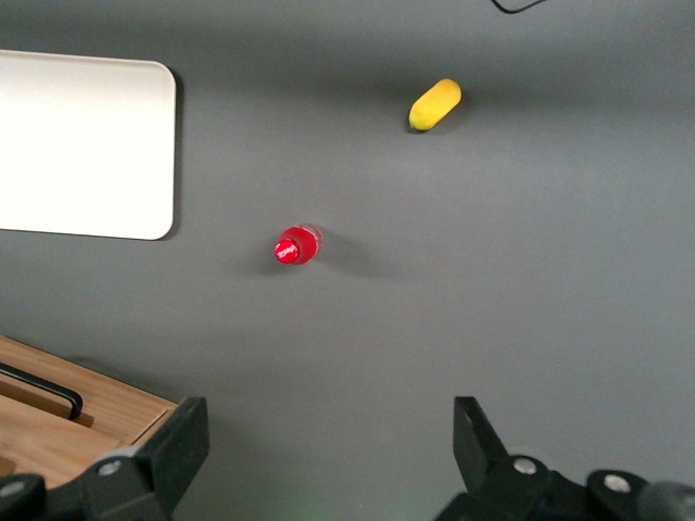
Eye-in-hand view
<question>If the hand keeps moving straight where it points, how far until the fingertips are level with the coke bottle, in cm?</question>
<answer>32.7</answer>
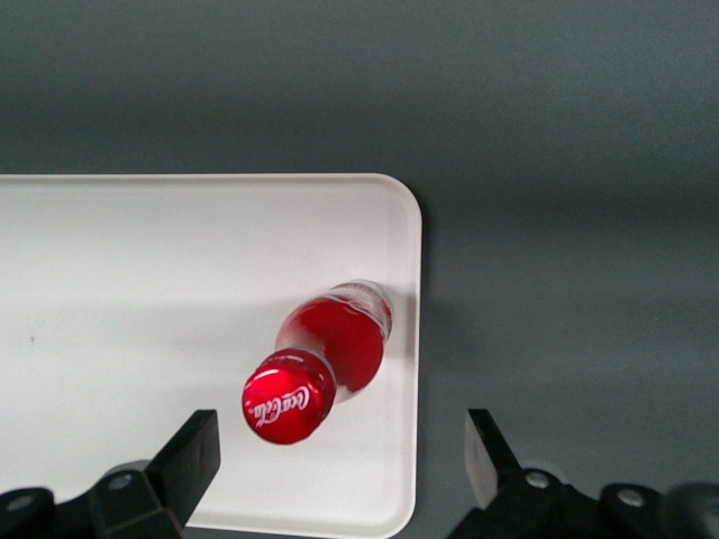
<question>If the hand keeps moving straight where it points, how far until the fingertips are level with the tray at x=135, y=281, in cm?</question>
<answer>18.3</answer>
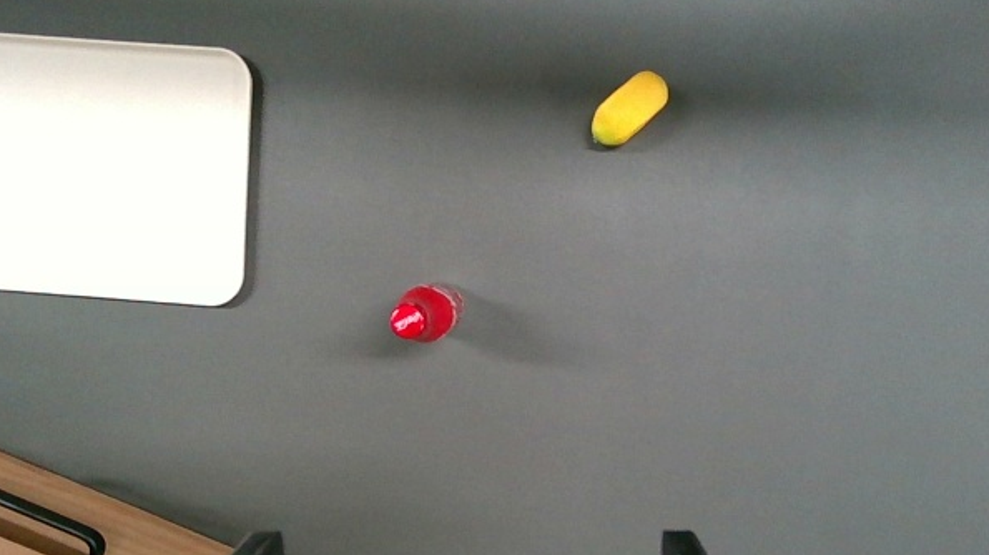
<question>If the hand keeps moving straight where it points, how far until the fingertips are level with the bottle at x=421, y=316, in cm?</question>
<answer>34.7</answer>
